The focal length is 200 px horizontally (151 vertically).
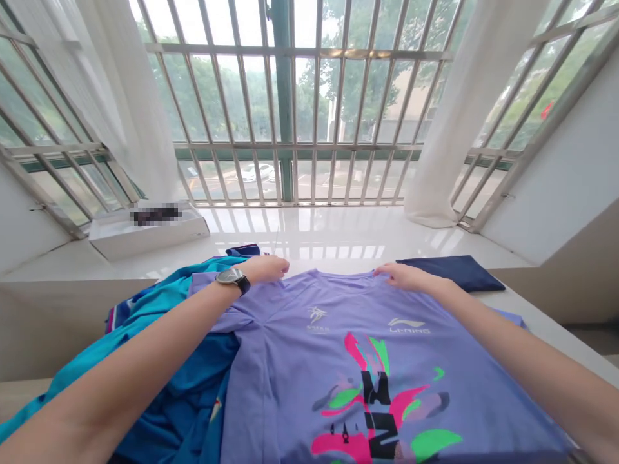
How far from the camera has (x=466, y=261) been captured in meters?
0.57

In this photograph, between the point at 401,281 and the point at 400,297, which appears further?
the point at 400,297

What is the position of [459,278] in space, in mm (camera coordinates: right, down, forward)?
(378, 156, 505)

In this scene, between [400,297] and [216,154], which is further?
[216,154]

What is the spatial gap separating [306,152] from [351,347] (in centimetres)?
101.9

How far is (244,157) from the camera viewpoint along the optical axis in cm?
101.0

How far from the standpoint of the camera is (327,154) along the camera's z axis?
100.3 centimetres

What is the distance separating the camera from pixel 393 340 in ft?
1.23

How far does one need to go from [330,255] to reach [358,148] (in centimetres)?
97.4

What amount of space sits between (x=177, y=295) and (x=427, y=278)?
47.5 centimetres

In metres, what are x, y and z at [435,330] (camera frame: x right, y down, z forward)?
(0.252, 0.261, 0.403)

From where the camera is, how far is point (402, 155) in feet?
3.41

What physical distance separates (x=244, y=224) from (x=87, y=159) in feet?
2.59

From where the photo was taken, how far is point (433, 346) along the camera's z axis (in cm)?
36.7

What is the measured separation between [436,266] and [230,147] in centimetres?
107.2

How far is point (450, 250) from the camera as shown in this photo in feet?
3.56

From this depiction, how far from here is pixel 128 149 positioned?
0.87 metres

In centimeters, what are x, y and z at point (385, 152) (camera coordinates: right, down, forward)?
(38.6, -54.0, 102.3)

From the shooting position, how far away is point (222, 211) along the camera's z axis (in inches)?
48.96

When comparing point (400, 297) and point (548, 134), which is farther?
point (548, 134)

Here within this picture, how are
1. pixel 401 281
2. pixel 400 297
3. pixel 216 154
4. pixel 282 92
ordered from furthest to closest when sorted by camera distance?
pixel 216 154
pixel 282 92
pixel 400 297
pixel 401 281

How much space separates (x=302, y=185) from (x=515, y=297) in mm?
1007

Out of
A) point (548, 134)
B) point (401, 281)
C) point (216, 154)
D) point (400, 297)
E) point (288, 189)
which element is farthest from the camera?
point (288, 189)
